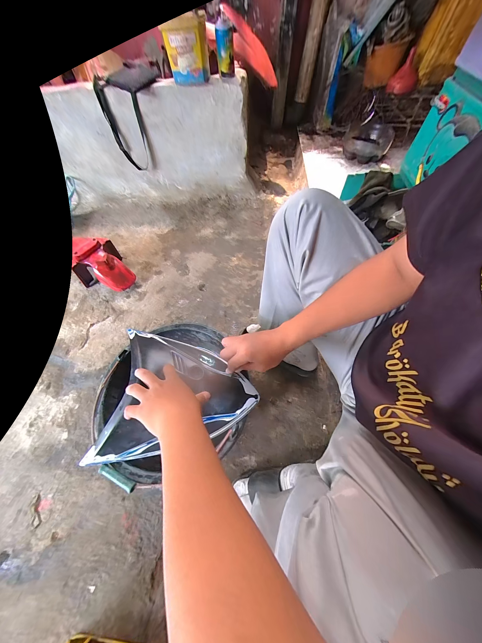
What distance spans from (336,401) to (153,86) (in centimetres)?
143.6

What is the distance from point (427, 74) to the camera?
4.122 ft

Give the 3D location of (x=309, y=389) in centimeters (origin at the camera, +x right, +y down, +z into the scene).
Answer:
(22.3, 22.2, 69.1)

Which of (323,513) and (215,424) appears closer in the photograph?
(323,513)

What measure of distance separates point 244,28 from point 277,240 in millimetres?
1280

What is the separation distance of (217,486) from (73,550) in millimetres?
683

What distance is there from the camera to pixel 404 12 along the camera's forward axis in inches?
45.94

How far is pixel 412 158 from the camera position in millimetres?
661

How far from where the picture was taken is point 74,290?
992 millimetres

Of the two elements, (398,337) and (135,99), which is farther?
(135,99)

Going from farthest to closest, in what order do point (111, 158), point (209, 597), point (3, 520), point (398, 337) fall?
point (111, 158), point (3, 520), point (398, 337), point (209, 597)

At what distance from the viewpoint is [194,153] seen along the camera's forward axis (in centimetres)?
110.6

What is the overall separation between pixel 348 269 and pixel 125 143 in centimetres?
130.8

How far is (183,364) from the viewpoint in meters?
0.454

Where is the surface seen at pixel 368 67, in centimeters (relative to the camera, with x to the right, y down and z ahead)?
(77.4, -154.2, 128.8)

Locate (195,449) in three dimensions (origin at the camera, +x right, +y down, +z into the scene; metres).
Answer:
(-0.050, 0.140, 0.233)

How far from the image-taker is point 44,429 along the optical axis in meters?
0.691

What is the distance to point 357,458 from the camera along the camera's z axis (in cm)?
27.8

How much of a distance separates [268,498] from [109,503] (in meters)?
0.472

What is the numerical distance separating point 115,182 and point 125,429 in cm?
143.3

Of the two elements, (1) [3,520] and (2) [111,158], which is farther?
(2) [111,158]

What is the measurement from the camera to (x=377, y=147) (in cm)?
124.6

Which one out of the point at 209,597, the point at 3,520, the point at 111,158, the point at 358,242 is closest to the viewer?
the point at 209,597
